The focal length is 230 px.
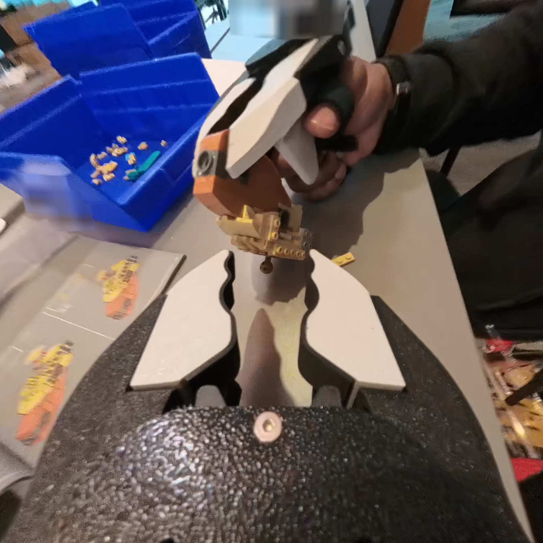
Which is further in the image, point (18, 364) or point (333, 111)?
point (18, 364)

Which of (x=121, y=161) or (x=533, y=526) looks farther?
(x=121, y=161)

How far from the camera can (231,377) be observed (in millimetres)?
76

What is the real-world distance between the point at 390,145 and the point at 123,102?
41.0cm

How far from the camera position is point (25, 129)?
0.343 m

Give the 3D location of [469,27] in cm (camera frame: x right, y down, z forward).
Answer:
(194.4, -239.0, 223.2)

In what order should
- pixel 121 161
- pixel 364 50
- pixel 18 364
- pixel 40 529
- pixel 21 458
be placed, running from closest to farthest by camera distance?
pixel 40 529
pixel 21 458
pixel 18 364
pixel 121 161
pixel 364 50

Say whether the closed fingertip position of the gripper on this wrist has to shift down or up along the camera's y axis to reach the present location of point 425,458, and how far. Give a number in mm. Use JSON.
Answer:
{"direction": "down", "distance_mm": 47}

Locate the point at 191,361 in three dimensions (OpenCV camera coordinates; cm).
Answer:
(-2.3, 2.6, 6.7)

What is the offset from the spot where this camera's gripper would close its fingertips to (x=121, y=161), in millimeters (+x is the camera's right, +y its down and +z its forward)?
(-256, -178, 247)

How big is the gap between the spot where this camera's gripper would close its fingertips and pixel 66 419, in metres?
0.111

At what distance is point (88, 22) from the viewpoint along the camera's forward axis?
419 mm

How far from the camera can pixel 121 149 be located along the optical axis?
40.5 centimetres

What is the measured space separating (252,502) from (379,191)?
0.823 feet

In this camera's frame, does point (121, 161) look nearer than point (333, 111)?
No

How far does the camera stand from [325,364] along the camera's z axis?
6.6 centimetres

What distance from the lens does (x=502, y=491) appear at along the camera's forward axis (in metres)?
0.044

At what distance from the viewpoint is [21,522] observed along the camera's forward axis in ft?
0.131

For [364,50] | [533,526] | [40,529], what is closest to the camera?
[40,529]

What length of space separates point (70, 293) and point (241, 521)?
0.942ft

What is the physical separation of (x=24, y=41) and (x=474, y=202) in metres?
3.007

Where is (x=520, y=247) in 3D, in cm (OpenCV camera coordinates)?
(16.8, -1.7, 15.4)

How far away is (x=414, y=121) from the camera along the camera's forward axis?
20.9cm

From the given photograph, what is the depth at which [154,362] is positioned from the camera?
0.217 ft

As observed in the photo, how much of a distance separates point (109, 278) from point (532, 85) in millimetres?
460

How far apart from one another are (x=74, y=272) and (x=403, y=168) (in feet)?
1.231

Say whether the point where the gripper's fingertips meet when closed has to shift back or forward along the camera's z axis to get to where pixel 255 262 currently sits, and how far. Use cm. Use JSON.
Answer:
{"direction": "forward", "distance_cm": 7.1}
